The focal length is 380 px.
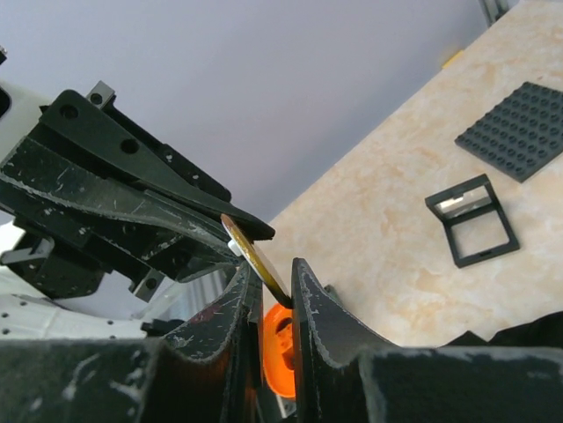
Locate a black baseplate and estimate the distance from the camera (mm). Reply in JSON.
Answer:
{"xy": [534, 127], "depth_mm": 476}

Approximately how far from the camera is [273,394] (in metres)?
0.489

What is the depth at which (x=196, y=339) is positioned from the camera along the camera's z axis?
0.072 m

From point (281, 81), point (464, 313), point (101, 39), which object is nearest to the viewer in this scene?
point (464, 313)

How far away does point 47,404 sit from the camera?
1.19 inches

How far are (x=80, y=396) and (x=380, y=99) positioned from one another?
78.3 cm

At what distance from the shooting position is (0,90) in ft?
0.596

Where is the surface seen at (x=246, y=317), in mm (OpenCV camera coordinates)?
(-8, 24, 88)

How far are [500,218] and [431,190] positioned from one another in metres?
0.117

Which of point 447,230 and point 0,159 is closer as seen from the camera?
point 0,159

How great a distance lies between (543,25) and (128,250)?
0.704 meters

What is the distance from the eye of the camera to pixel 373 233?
554 millimetres

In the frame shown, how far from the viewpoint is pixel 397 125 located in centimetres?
66.9

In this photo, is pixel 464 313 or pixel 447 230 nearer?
pixel 464 313

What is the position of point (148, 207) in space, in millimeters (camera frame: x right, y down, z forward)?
(-56, -2, 162)

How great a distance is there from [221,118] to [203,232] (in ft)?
1.835

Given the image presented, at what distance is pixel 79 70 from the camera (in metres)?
0.580

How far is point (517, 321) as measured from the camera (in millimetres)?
366
